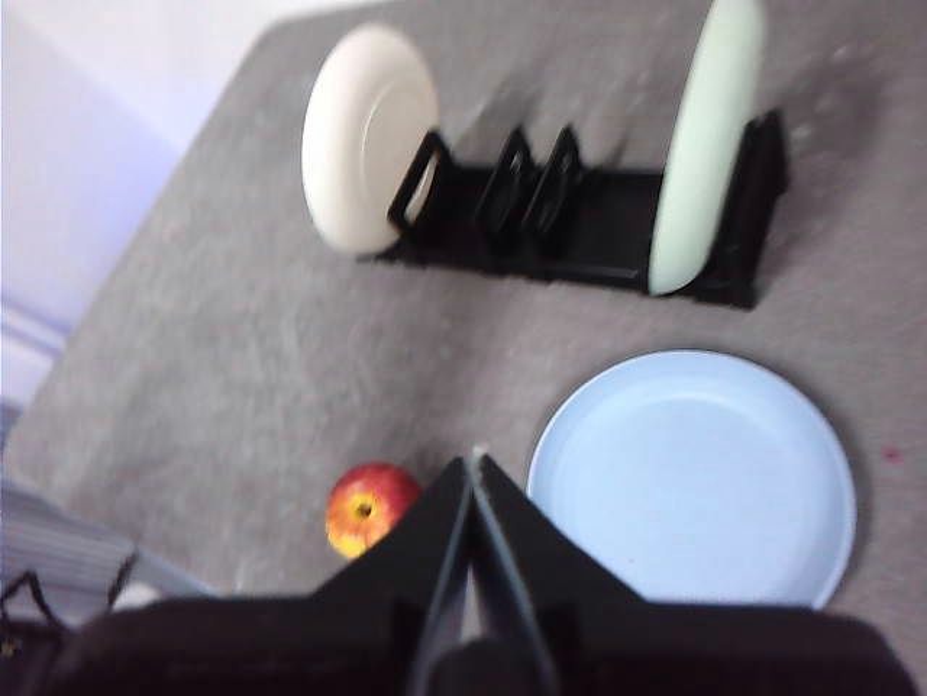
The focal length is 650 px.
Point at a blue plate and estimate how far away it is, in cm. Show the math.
Pixel: (697, 474)
Edges: (531, 470), (851, 482)
Size in pixels = sqrt((851 - 531)**2 + (482 - 470)**2) = 320 px
Actual size ~ 19.8 cm
Depth = focal length * actual size / size in pixels = 650 * 19.8 / 320 = 40.2 cm
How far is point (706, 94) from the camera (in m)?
0.34
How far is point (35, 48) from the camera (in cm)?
105.4
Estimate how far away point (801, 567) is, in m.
0.39
